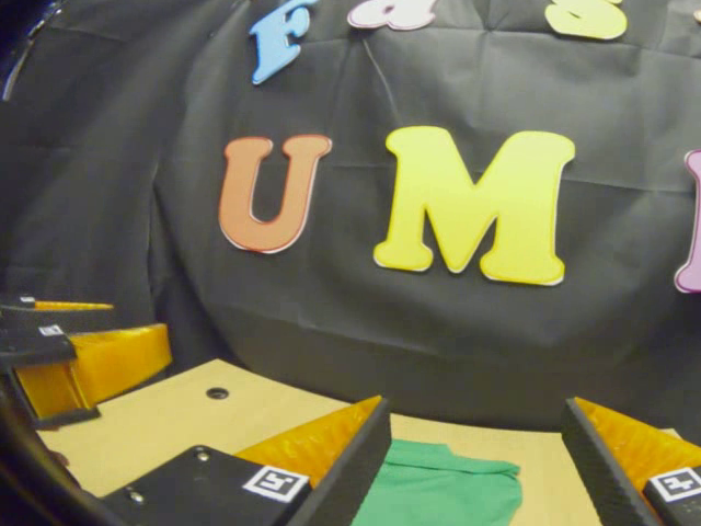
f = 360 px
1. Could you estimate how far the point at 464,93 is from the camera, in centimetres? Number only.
57.8
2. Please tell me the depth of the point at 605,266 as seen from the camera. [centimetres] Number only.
46.8
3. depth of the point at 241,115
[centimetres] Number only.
82.2
